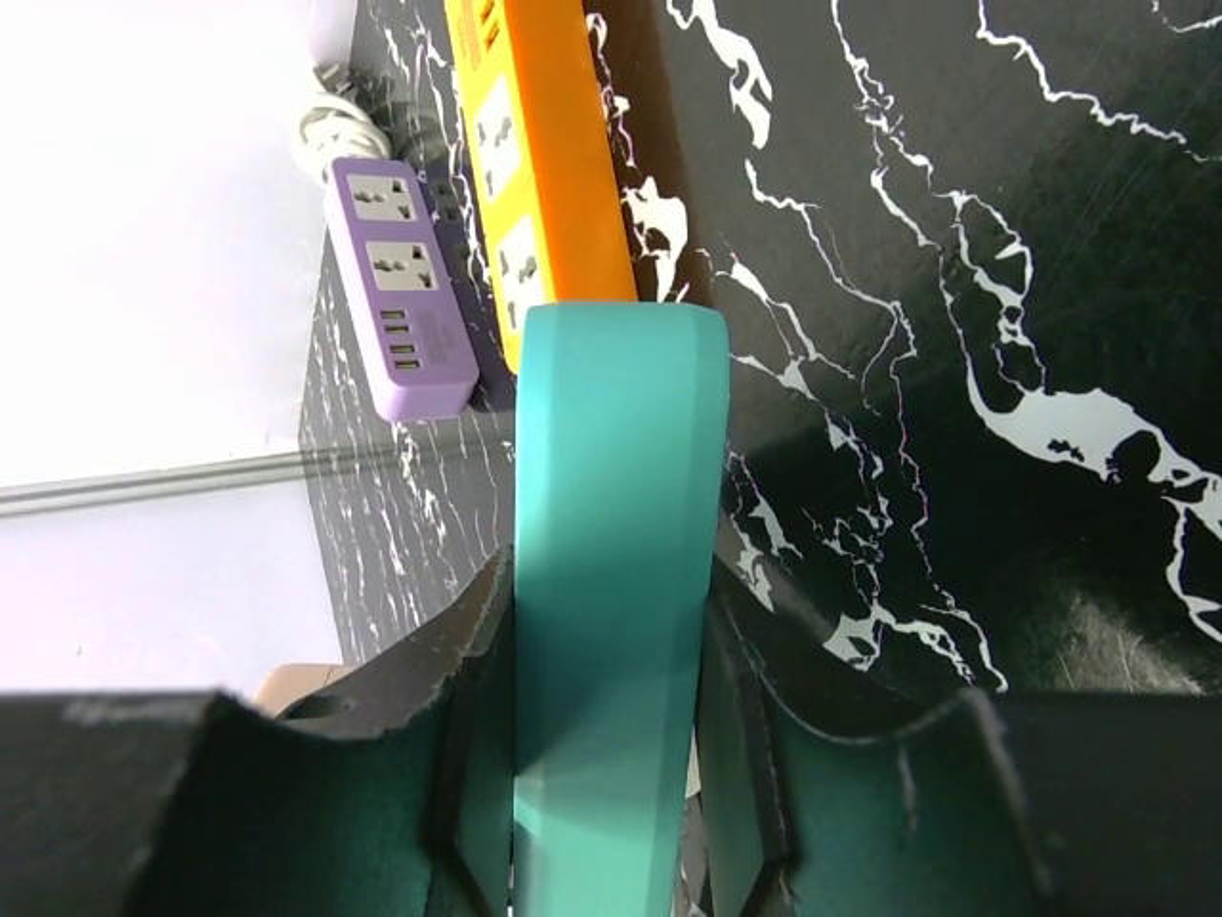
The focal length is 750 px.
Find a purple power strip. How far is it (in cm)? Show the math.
Position in the image: (422, 371)
Edge pixels: (348, 299), (446, 274)
Apparent span = sqrt((446 - 348)**2 + (299 - 274)**2) = 101 px
Real span ~ 5.3 cm
Distance from the camera = focal length * real span / apparent span = 750 * 5.3 / 101 = 39.4 cm
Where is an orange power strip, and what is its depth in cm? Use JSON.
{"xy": [527, 85], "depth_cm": 24.3}
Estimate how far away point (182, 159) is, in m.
0.570
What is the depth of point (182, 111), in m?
0.534
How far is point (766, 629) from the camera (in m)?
0.099
